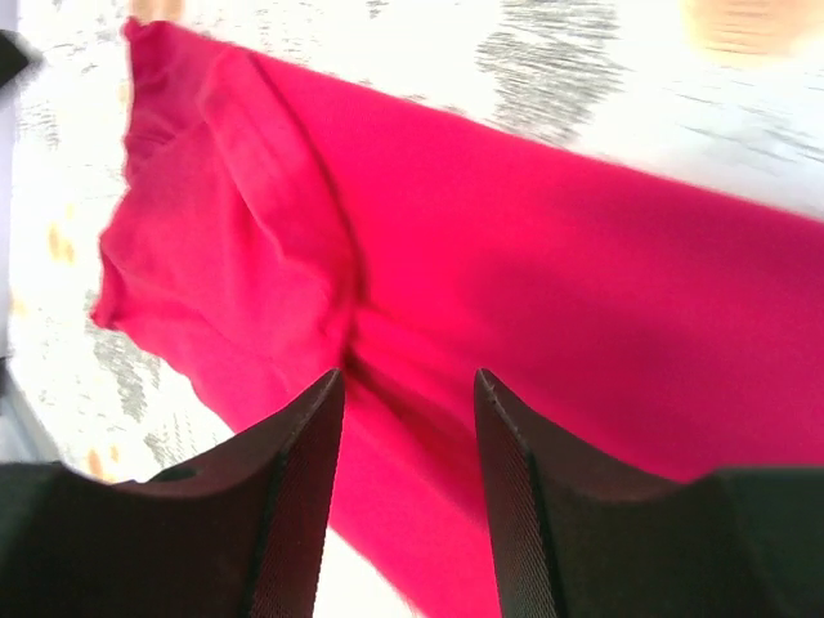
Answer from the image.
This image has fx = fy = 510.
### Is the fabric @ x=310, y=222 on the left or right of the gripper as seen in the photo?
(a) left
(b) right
(a) left

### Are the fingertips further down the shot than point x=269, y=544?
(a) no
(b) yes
(a) no

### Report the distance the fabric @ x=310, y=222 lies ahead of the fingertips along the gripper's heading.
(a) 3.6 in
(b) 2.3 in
(a) 3.6 in

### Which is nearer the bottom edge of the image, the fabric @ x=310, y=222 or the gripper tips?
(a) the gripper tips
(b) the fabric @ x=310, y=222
(a) the gripper tips

